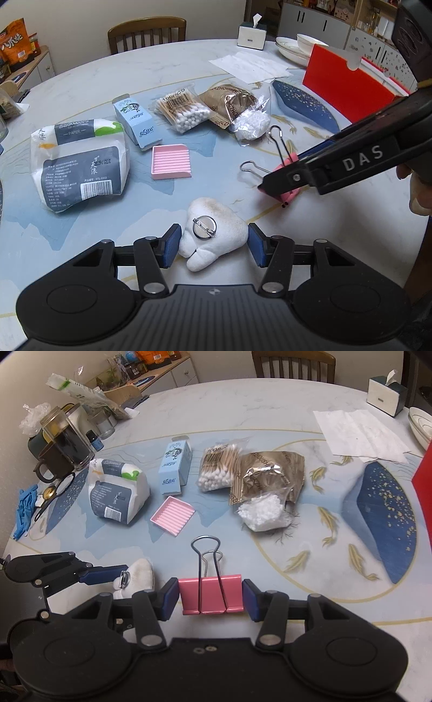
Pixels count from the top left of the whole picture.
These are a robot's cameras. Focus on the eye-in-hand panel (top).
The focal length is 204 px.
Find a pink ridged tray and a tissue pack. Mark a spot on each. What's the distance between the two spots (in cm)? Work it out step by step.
Pink ridged tray: at (172, 162), depth ≈ 22.4 cm
Tissue pack: at (78, 164), depth ≈ 16.9 cm
Difference across the image ≈ 8.8 cm
Depth difference = 22.4 − 16.9 = 5.5 cm
Straight-line distance = √(difference across the image² + depth difference²) = √(8.8² + 5.5²) = 10.4 cm
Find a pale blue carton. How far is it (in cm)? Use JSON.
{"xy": [136, 120], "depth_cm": 22.1}
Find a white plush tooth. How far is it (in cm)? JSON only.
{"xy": [213, 235], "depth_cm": 13.8}
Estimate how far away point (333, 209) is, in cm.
20.4
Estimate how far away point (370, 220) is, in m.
0.20
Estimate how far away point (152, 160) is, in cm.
21.3
